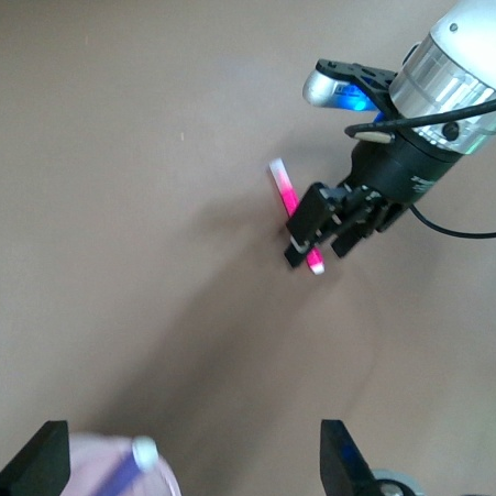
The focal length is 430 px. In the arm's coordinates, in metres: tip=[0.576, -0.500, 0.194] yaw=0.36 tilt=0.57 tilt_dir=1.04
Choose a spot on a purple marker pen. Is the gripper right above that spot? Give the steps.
Purple marker pen: pixel (114, 491)
Where the gripper would land: (98, 407)
Error right in the image ≈ -0.001 m
Error up in the image ≈ -0.046 m
Image right, in the arm's axes = (cos(yaw), sin(yaw)) = (cos(0.36), sin(0.36)) = (0.936, 0.352)
Image up, in the arm's axes = (-sin(yaw), cos(yaw)) = (-0.352, 0.936)
Move = error right · image right + error up · image up = -0.001 · (0.936, 0.352) + (-0.046) · (-0.352, 0.936) = (0.015, -0.043) m
Goal = tip + move = (0.576, -0.500) + (0.015, -0.043) = (0.591, -0.543) m
Length of the move = √(0.015² + (-0.043)²) = 0.046 m
Lined up (within 0.02 m)? 0.046 ≥ 0.02, so no
